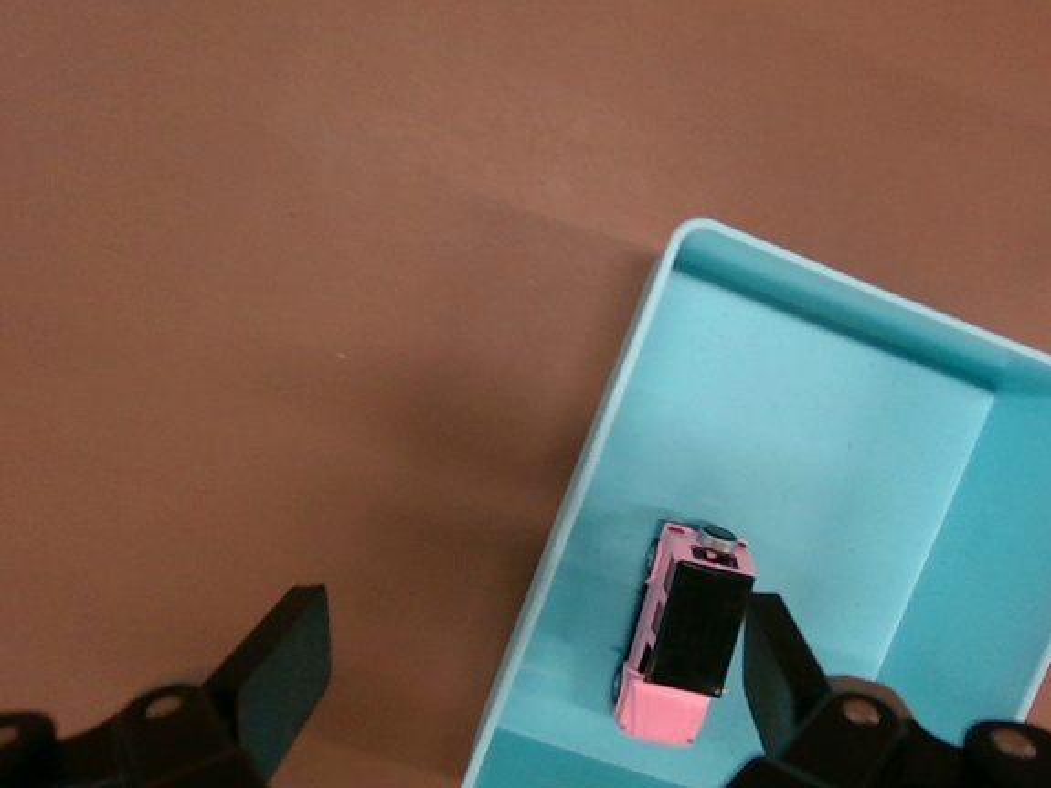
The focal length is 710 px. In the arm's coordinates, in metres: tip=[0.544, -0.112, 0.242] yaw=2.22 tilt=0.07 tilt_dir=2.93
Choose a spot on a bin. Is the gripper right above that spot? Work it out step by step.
Bin: pixel (602, 423)
Where the gripper would land: (543, 427)
Gap right in the image ≈ 0.027 m
Gap up in the image ≈ 0.019 m
Image right, in the arm's axes = (cos(yaw), sin(yaw)) = (cos(2.22), sin(2.22)) = (-0.605, 0.797)
Image up, in the arm's axes = (-sin(yaw), cos(yaw)) = (-0.797, -0.605)
Move = gap right × image right + gap up × image up = 0.027 × (-0.605, 0.797) + 0.019 × (-0.797, -0.605) = (-0.031, 0.010) m
New position = tip + move = (0.544, -0.112) + (-0.031, 0.010) = (0.513, -0.102) m
Distance to move = √((-0.031)² + 0.010²) = 0.033 m
Lined up (within 0.02 m)? 0.033 ≥ 0.02, so no
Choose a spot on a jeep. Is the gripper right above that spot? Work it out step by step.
Jeep: pixel (688, 657)
Where the gripper would land: (543, 427)
Gap right in the image ≈ 0.073 m
Gap up in the image ≈ -0.113 m
Image right, in the arm's axes = (cos(yaw), sin(yaw)) = (cos(2.22), sin(2.22)) = (-0.605, 0.797)
Image up, in the arm's axes = (-sin(yaw), cos(yaw)) = (-0.797, -0.605)
Move = gap right × image right + gap up × image up = 0.073 × (-0.605, 0.797) + (-0.113) × (-0.797, -0.605) = (0.046, 0.127) m
New position = tip + move = (0.544, -0.112) + (0.046, 0.127) = (0.590, 0.015) m
Distance to move = √(0.046² + 0.127²) = 0.135 m
Lined up (within 0.02 m)? 0.135 ≥ 0.02, so no
